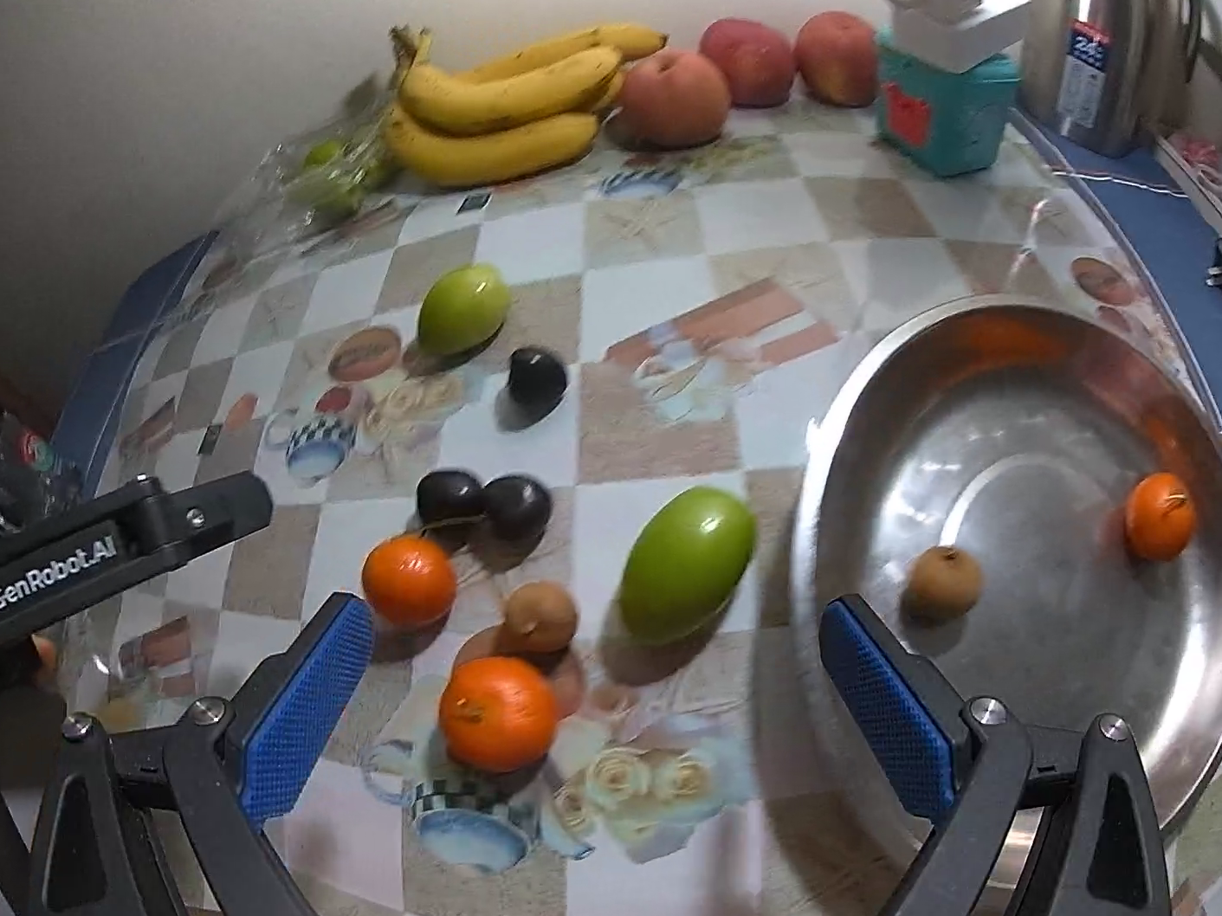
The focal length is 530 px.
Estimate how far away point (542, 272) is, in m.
0.281
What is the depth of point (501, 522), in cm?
19.6
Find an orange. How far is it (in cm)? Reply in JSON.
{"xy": [496, 712], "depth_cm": 14.8}
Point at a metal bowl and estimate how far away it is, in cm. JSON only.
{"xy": [1001, 427], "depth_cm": 17.7}
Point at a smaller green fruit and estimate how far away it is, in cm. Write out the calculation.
Position in the image: (467, 306)
Opposite edges: (418, 331), (507, 286)
Size in the image = √((507 - 418)² + (331 - 286)²) = 100 px
Physical size ≈ 4.9 cm
Depth = focal length × physical size / size in the image = 530 × 4.9 / 100 = 26.0 cm
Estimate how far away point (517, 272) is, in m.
0.285
